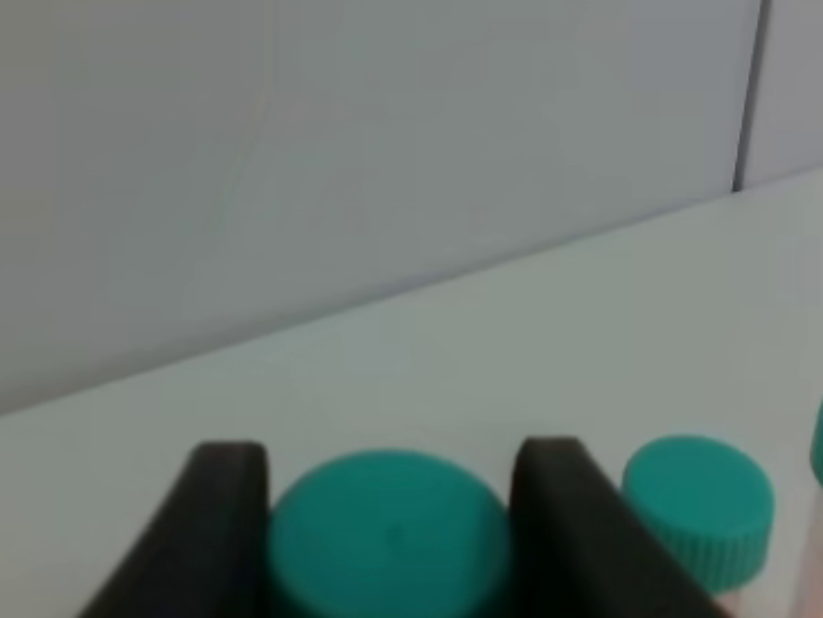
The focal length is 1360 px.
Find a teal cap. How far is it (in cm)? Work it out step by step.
Location: (391, 549)
Edges: (271, 593), (506, 593)
Apparent size = 506 - 271 = 235 px
True size ≈ 1.8 cm
Distance from the camera = focal length · true size / apparent size = 1360 · 1.8 / 235 = 10.4 cm
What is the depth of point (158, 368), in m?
0.395
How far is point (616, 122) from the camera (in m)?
0.438
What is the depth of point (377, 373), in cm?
39.3
